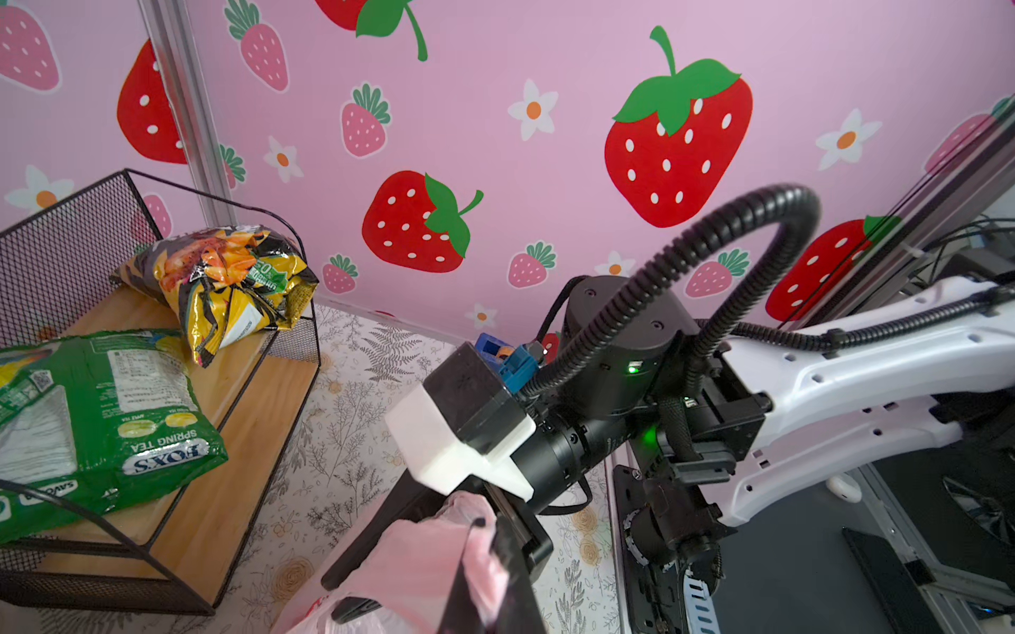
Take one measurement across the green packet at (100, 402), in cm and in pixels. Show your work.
Real size: about 12.7 cm
Edges: (88, 335), (121, 508)
Apparent size = sqrt((121 - 88)^2 + (508 - 335)^2) = 176 px
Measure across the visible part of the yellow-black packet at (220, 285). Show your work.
Real size: about 11.4 cm
Edges: (178, 317), (284, 237)
Apparent size = sqrt((284 - 178)^2 + (317 - 237)^2) = 133 px
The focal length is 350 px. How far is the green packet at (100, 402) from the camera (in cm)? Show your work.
Depth = focal length * real size / apparent size = 350 * 12.7 / 176 = 25.3 cm
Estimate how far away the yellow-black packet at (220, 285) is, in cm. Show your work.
Depth = focal length * real size / apparent size = 350 * 11.4 / 133 = 30.0 cm
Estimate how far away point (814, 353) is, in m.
0.237
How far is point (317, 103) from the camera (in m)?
0.495
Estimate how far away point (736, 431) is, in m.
0.225
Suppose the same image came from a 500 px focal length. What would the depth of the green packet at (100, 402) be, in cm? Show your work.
Depth = focal length * real size / apparent size = 500 * 12.7 / 176 = 36.1 cm
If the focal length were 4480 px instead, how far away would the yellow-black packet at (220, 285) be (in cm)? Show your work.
Depth = focal length * real size / apparent size = 4480 * 11.4 / 133 = 384.0 cm
